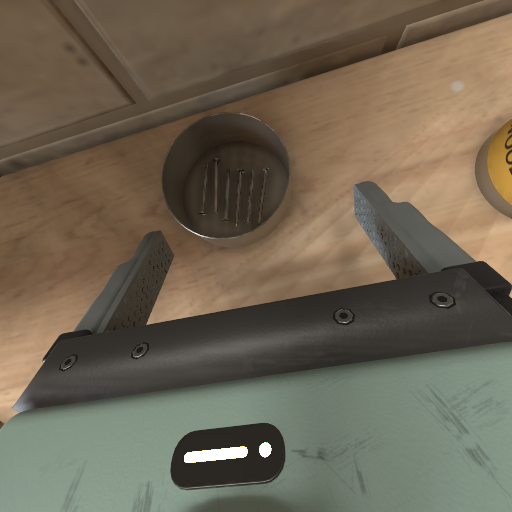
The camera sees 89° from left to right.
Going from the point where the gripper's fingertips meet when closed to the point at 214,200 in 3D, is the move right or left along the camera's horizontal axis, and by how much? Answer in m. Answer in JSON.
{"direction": "left", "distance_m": 0.038}

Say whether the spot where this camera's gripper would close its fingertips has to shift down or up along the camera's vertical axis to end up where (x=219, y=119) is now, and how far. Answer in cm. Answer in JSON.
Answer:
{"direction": "up", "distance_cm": 9.0}

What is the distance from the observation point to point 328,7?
7.30 inches

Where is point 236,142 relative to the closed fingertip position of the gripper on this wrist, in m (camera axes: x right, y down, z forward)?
(-0.018, -0.085, 0.088)

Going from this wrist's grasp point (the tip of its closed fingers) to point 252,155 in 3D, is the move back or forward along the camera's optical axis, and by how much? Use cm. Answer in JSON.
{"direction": "forward", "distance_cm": 8.4}

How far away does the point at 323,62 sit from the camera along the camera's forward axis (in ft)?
0.766

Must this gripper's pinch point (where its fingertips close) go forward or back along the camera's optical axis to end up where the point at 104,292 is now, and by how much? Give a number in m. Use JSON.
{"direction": "back", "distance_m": 0.037}

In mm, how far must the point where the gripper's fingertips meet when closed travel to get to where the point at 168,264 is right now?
57

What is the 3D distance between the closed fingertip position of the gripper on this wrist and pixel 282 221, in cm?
7.9

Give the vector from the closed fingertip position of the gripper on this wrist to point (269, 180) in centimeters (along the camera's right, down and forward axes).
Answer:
(1.2, -4.8, 7.9)

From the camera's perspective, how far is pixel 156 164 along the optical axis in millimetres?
248

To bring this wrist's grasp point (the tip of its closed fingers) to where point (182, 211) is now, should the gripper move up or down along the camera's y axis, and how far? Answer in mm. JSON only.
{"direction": "up", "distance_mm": 20}

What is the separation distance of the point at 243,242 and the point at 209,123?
0.100 m

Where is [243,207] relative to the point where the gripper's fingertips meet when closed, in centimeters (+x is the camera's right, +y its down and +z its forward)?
(-1.1, -2.4, 8.0)

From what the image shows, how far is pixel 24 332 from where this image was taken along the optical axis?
245mm

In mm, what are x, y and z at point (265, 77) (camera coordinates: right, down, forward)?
(9, -161, 234)

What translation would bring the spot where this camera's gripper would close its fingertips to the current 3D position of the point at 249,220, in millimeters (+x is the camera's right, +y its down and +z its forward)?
(-6, -11, 71)

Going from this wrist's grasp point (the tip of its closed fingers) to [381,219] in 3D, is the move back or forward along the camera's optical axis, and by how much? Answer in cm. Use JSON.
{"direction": "back", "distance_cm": 4.3}

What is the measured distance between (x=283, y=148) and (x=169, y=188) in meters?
0.097

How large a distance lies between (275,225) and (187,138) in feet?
0.331
